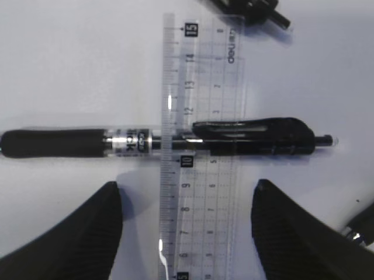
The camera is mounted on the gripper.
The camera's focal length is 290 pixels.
From the camera, how far is the pen at (158, 142)? No need to be exact.
5 in
depth of the surface at (296, 167)
No need to be exact.
5 in
which is nearer, the surface at (75, 112) or the surface at (98, 239)
the surface at (98, 239)
Could you estimate how far the surface at (135, 254) is from the camera? No need to be exact.
5 in
Depth estimate for the surface at (42, 119), please. No need to be exact.
5 in
Camera-to-surface at (17, 136) range? No need to be exact.
4 in
